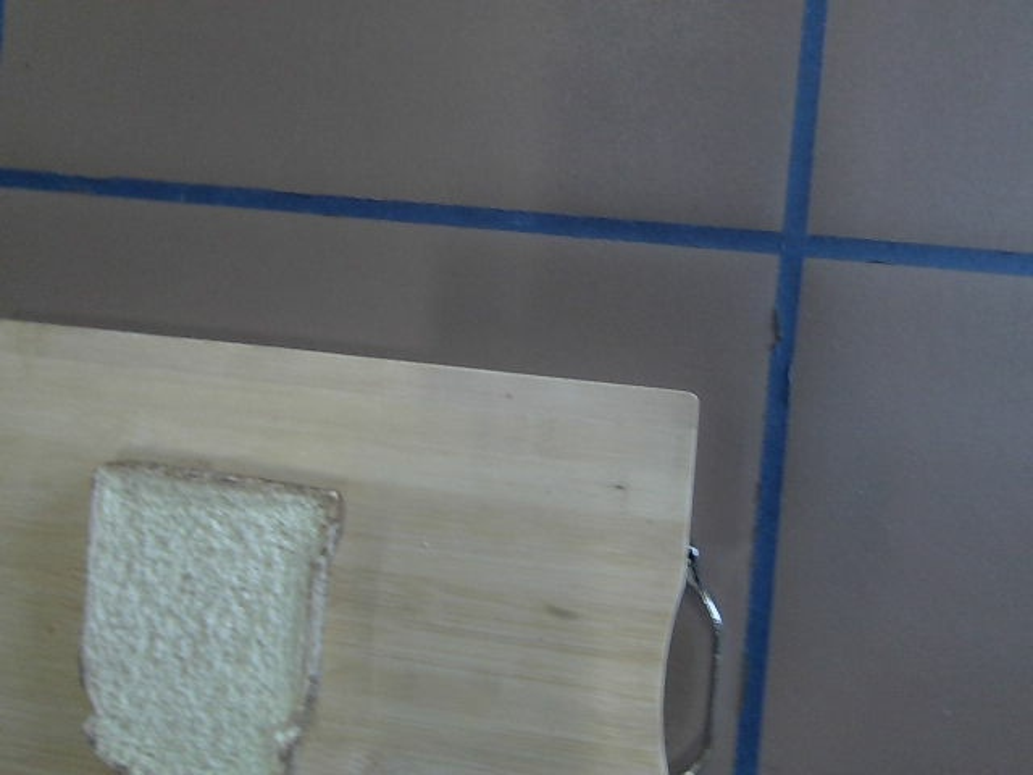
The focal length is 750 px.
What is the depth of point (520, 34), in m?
0.35
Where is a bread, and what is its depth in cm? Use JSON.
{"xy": [205, 573], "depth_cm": 32.9}
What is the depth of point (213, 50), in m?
0.37
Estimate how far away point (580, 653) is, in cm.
32.0
